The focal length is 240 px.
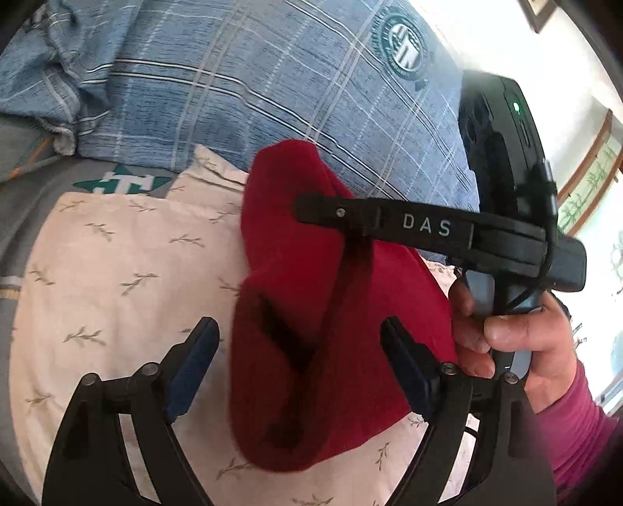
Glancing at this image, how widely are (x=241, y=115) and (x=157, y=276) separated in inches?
7.53

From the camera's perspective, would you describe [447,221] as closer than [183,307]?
Yes

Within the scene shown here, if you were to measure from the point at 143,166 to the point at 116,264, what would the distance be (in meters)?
0.154

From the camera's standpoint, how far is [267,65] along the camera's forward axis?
0.204m

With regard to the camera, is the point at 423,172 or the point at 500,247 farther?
the point at 423,172

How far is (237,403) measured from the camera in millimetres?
104

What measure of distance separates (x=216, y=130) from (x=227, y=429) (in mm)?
264

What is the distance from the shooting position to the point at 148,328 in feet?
0.351

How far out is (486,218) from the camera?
64 millimetres

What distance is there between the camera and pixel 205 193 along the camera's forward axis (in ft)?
0.718

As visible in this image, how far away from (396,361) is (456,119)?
1.673 ft

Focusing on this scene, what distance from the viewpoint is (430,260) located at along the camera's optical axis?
572mm

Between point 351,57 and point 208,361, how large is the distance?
1.167 ft

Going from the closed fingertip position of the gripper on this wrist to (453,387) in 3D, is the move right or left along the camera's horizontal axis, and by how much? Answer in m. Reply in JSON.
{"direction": "right", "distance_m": 0.049}

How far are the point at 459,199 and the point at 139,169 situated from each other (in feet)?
2.064

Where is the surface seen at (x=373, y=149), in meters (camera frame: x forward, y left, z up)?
(0.324, -0.112, 0.158)

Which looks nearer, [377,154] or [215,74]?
[215,74]

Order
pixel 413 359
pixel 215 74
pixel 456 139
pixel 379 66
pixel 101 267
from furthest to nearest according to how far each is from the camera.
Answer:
1. pixel 456 139
2. pixel 379 66
3. pixel 215 74
4. pixel 101 267
5. pixel 413 359

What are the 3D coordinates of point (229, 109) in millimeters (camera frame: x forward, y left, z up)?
(213, 75, 154)

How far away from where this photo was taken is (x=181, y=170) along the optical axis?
0.239 m

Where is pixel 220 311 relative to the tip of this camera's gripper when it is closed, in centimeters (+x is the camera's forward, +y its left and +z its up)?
(1.1, 5.0, -0.1)

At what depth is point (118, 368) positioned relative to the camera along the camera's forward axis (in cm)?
8.3

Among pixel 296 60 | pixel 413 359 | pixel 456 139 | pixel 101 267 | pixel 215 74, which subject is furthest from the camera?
pixel 456 139

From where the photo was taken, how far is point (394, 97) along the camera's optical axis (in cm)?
29.1

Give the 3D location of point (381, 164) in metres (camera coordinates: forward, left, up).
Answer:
(0.343, -0.127, 0.142)

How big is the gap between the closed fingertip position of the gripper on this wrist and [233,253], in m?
0.081

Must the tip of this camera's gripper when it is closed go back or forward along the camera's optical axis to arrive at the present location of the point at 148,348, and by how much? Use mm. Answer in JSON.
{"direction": "back", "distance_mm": 30}
